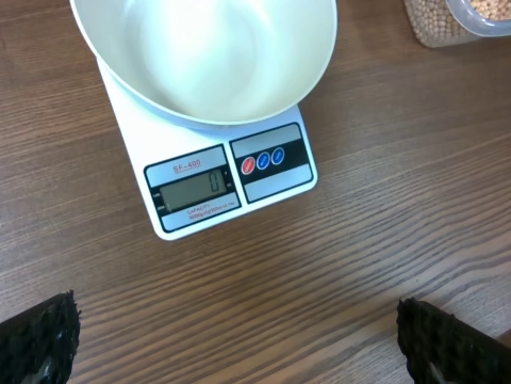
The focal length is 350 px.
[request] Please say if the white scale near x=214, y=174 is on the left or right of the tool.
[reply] Left
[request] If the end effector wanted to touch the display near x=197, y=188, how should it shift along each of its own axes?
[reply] 4.0 centimeters left, 4.9 centimeters down, 18.4 centimeters forward
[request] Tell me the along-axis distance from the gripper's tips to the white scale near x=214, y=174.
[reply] 19.3 centimeters
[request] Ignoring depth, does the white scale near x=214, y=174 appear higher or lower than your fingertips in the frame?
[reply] Higher
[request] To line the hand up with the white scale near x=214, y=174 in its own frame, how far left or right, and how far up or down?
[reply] 2.7 centimeters left, 4.0 centimeters down
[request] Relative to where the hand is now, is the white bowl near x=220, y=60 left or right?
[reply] Left
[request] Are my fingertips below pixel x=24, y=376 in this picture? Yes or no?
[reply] No
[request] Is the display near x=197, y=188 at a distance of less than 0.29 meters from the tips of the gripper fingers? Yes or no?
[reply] Yes
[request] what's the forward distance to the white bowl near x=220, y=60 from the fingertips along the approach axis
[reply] 22.7 centimeters
